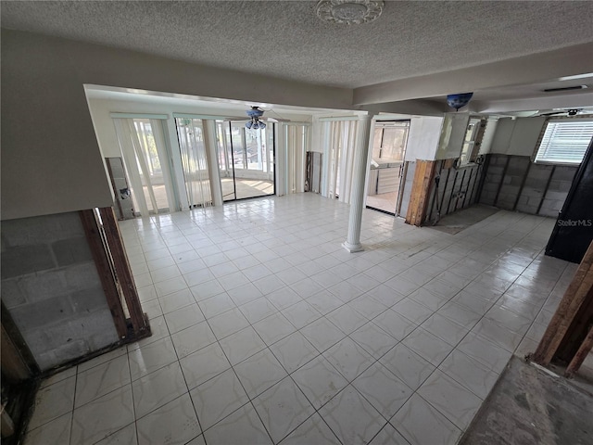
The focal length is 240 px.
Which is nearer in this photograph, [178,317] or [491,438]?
[491,438]

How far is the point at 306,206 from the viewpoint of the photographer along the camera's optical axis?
6191 mm

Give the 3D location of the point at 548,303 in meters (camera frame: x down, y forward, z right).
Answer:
(0.96, 2.81, 2.98)

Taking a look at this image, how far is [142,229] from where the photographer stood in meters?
4.61

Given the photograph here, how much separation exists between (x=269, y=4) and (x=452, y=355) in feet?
9.26

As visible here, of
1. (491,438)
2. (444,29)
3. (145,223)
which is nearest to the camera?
(444,29)

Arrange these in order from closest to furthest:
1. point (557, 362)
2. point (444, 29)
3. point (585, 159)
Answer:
point (444, 29) → point (557, 362) → point (585, 159)

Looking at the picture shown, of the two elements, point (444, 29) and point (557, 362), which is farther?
point (557, 362)

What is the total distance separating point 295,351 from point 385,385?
77cm

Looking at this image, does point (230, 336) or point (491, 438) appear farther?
point (230, 336)

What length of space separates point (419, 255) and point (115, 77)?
13.7 feet

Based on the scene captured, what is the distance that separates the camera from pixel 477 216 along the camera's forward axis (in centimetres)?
580

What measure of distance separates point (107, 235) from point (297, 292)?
6.48ft

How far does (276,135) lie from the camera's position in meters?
6.42

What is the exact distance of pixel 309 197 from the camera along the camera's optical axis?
692cm

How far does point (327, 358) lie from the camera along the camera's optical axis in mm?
2074

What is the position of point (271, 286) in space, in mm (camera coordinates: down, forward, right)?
(813, 2996, -310)

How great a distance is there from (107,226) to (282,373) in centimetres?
182

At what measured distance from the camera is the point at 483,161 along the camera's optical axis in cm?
639

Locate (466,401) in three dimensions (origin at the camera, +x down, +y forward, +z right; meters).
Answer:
(1.33, 1.76, 1.26)

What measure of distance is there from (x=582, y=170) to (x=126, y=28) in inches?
214

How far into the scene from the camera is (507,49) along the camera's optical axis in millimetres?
1493

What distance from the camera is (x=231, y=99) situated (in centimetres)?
207
